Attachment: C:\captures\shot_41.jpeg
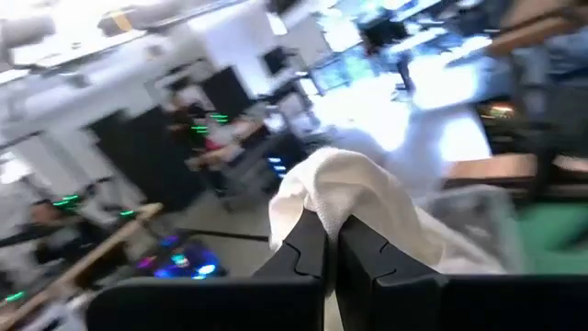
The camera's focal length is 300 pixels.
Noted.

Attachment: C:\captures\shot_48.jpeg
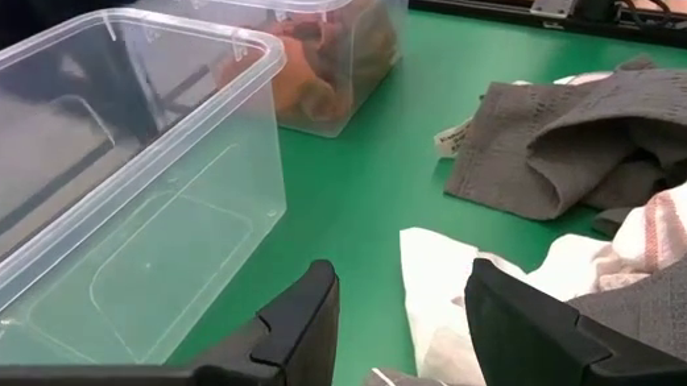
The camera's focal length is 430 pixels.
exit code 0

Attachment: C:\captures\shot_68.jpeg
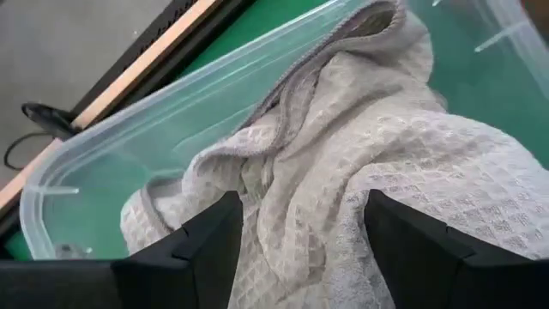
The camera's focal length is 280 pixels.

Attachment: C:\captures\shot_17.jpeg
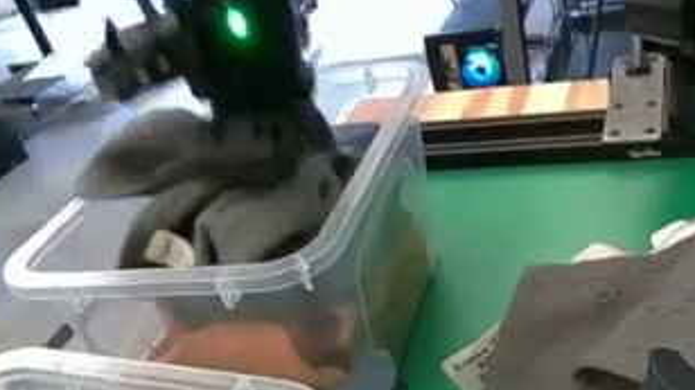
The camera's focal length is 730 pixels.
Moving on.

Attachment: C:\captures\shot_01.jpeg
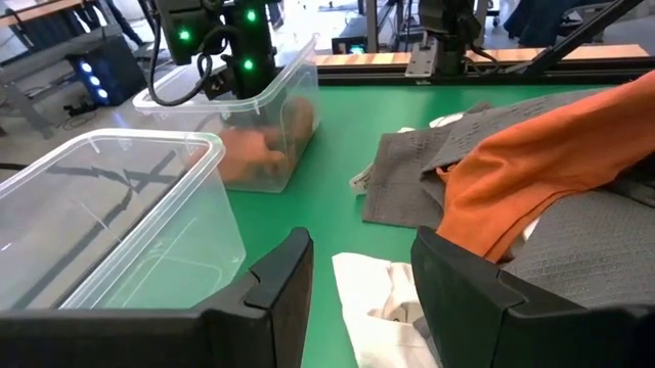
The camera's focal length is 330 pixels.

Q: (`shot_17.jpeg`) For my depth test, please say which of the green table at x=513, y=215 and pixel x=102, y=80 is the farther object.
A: The more distant is the green table at x=513, y=215.
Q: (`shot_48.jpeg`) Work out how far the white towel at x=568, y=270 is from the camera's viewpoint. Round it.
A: Its depth is about 1 ft.
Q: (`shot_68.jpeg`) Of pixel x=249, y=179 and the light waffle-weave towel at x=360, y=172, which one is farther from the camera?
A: That's pixel x=249, y=179.
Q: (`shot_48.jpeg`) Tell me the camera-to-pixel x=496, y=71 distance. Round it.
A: Somewhere near 2 ft.
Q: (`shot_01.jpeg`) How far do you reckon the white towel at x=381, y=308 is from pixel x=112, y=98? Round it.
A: Close to 12 ft.
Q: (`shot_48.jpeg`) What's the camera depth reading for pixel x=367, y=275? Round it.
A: I'd estimate 1 ft.
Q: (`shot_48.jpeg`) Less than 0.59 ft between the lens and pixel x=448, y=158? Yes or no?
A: no
